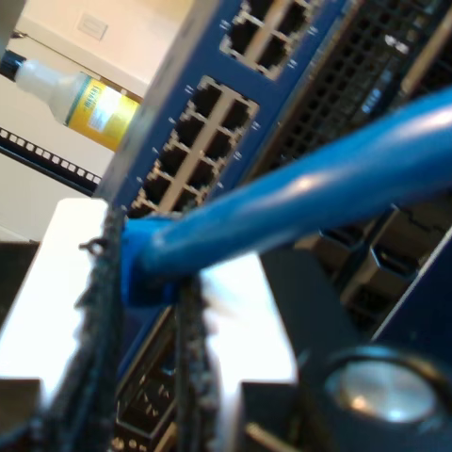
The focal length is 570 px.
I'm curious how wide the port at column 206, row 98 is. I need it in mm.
10 mm
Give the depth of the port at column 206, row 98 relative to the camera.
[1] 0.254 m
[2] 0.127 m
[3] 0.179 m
[1]
